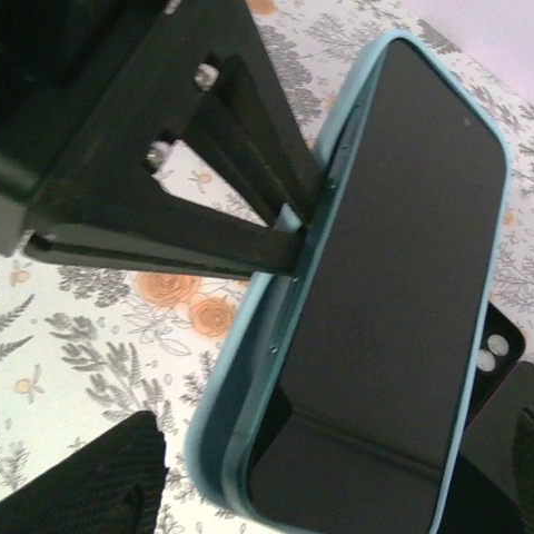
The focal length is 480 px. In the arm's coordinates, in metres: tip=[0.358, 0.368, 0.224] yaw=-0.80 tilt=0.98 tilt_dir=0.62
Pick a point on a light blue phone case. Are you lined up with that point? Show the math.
Light blue phone case: at (231, 418)
Spot straight below the gripper: (327, 455)
Gap right in the image ≈ -0.022 m
Gap up in the image ≈ 0.006 m
Image right, in the arm's axes = (cos(yaw), sin(yaw)) = (cos(-0.80), sin(-0.80)) = (0.697, -0.717)
Image up, in the arm's axes = (-sin(yaw), cos(yaw)) = (0.717, 0.697)
Move = gap right × image right + gap up × image up = -0.022 × (0.697, -0.717) + 0.006 × (0.717, 0.697) = (-0.011, 0.020) m
Goal = tip + move = (0.358, 0.368) + (-0.011, 0.020) = (0.347, 0.388) m
Distance to move = √((-0.011)² + 0.020²) = 0.023 m
Lined up (within 0.02 m)? 0.023 ≥ 0.02, so no
